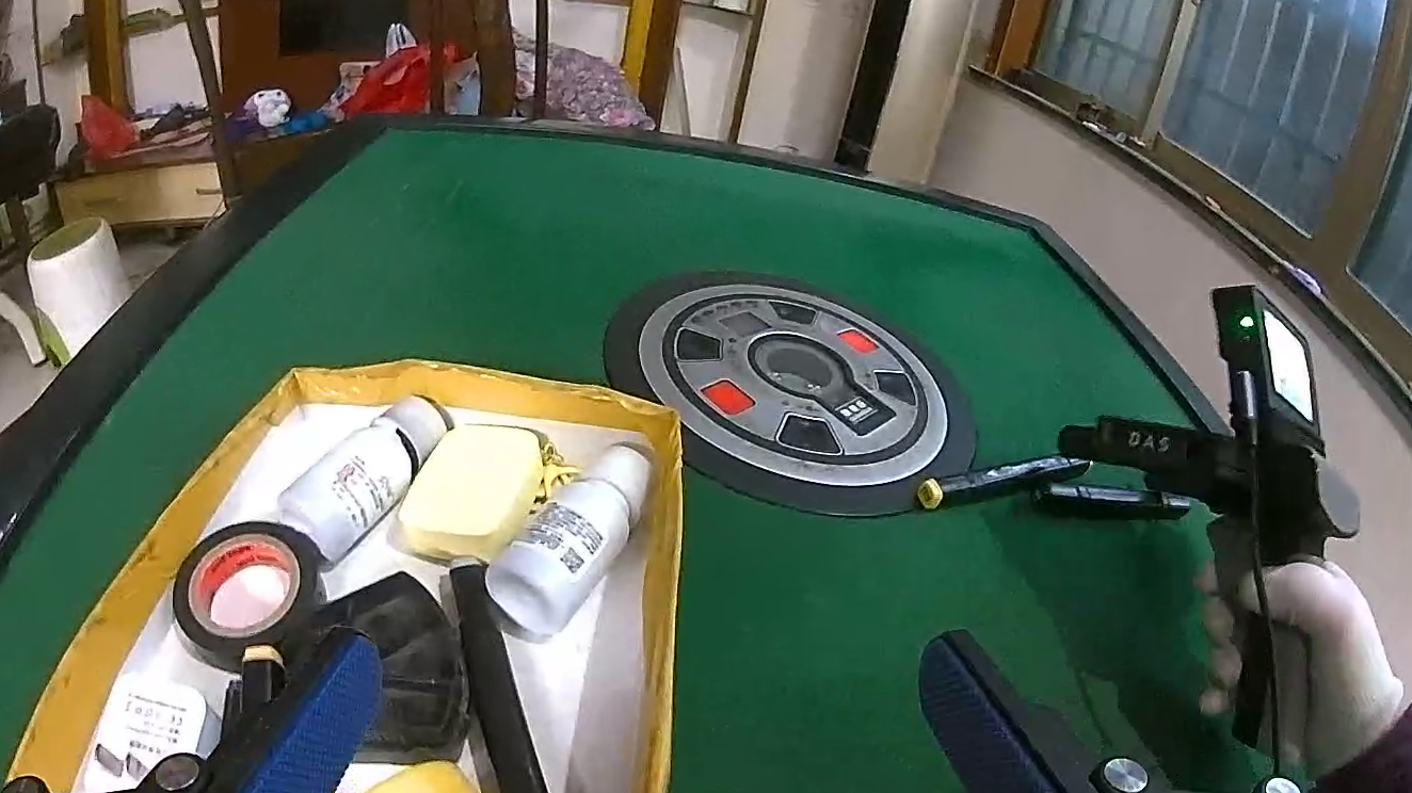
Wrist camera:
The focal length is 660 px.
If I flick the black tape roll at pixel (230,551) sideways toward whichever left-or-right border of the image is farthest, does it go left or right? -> right
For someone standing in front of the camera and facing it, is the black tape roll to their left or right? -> right
